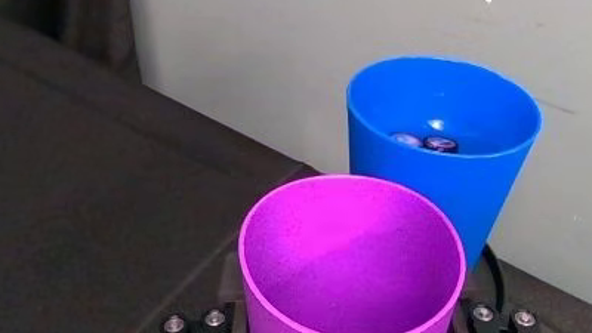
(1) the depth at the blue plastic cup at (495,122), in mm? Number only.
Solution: 223
